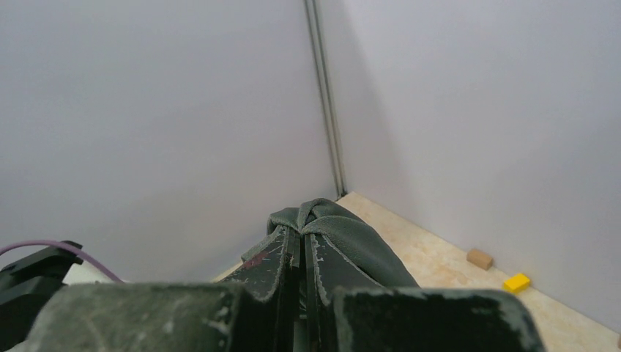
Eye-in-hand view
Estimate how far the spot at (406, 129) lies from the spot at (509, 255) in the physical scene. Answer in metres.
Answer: 0.371 metres
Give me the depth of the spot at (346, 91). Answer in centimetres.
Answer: 90.3 centimetres
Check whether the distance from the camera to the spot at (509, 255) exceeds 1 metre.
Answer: no
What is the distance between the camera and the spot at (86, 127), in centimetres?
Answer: 63.6 centimetres
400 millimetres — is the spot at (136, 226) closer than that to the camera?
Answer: no
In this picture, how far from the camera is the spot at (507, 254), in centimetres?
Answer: 71.0 centimetres
